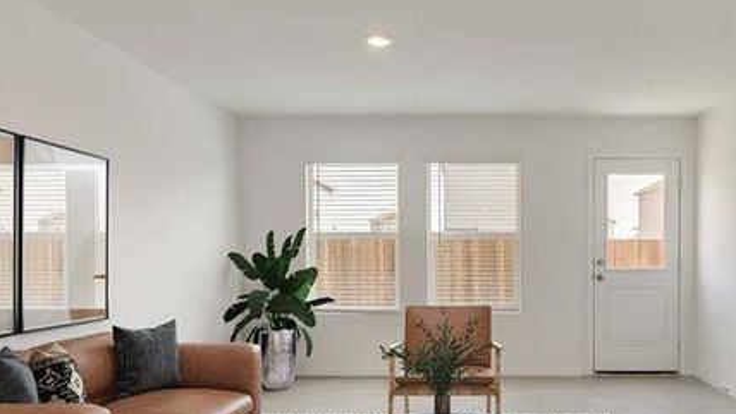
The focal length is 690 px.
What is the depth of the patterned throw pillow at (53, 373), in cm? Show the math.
Edges: (57, 344), (57, 402)
True size ≈ 27.0 cm
Size in the image = 402 − 344 = 58 px
Distance from the camera = focal length × true size ÷ size in the image = 690 × 27.0 ÷ 58 = 321.2 cm
